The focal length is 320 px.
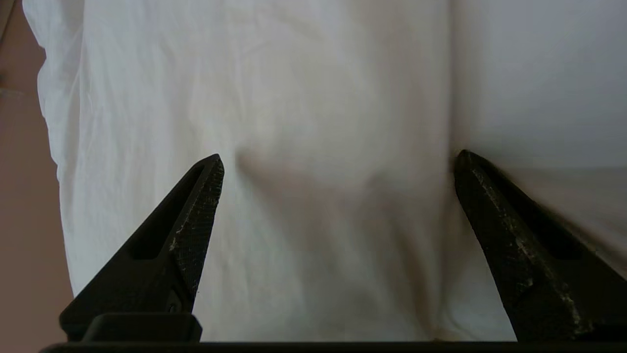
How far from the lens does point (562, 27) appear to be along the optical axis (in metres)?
0.098

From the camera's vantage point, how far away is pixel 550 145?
100mm

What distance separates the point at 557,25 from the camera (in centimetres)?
9.9

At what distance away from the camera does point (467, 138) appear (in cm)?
11.8
